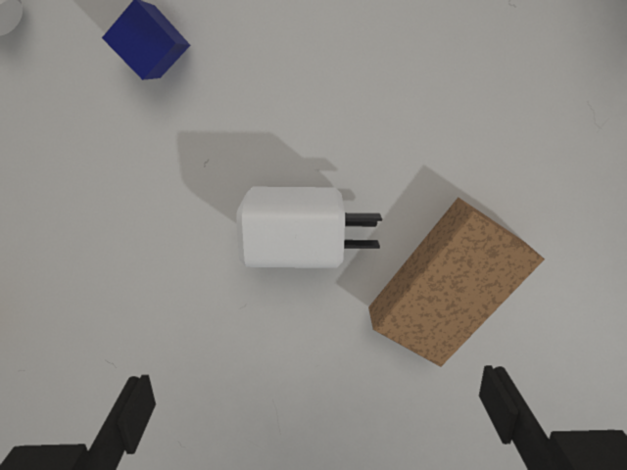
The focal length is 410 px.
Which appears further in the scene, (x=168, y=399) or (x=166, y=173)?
(x=168, y=399)

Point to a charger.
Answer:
(297, 227)

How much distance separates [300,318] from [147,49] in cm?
14.5

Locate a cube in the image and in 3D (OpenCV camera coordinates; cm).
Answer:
[146, 40], at (-6.2, -7.2, 15.1)

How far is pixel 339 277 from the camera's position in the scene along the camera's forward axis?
0.21m

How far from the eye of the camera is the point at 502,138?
184mm

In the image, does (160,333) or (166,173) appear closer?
(166,173)

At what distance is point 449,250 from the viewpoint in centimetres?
18.2

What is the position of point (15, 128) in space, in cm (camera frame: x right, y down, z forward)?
(-13.4, -4.8, 18.4)

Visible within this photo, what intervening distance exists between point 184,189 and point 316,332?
0.10 metres

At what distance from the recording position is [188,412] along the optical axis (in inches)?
9.83

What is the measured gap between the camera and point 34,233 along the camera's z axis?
20.4 cm

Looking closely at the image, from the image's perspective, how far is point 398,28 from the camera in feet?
0.55

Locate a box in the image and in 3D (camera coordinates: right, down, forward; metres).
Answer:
(452,283), at (0.064, 0.022, 0.188)

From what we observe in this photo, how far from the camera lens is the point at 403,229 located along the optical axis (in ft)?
0.66

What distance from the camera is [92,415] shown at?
251 mm

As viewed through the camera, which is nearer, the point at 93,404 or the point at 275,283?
the point at 275,283

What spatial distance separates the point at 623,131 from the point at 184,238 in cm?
21.0

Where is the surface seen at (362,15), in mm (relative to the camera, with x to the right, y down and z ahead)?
(20, -89, 165)

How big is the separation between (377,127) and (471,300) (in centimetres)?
9.1
